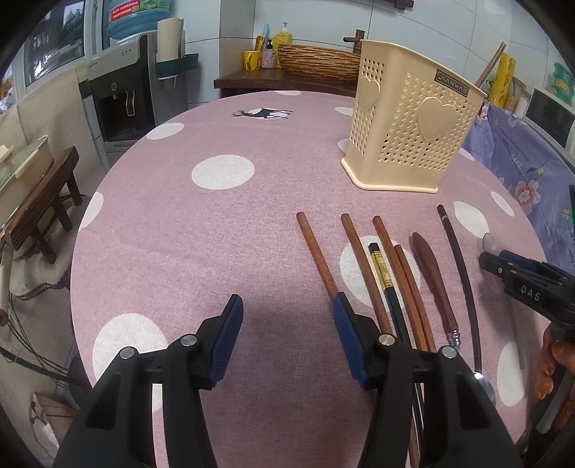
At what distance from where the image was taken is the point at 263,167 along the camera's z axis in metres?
0.23

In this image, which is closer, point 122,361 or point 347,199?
point 122,361

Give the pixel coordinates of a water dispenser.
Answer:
(119, 94)

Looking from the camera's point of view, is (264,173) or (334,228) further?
(264,173)

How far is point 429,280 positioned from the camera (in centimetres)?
14.9

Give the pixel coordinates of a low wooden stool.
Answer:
[43, 201]

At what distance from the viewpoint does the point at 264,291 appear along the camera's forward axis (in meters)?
0.14

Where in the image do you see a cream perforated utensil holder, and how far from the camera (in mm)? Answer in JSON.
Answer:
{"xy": [410, 119], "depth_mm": 157}

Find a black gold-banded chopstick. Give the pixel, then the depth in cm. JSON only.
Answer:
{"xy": [386, 277], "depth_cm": 14.8}

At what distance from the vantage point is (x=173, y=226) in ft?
0.56

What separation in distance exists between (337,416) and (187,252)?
150mm

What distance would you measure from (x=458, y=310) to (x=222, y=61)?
1.01 metres

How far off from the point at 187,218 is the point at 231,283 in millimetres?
77

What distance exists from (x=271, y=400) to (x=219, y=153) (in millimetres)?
256

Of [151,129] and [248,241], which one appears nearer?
[248,241]

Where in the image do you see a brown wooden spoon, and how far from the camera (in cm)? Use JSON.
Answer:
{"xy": [431, 273], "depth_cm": 14.8}

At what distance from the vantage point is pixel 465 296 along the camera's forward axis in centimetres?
14.4

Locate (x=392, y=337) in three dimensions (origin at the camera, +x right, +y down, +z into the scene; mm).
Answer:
(40, 36, 72)

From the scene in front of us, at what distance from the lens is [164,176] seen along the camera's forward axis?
0.21 meters

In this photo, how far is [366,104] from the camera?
0.558 feet

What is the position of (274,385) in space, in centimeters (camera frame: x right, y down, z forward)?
(-0.8, 7.9, 10.4)

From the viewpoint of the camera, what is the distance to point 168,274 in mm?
141
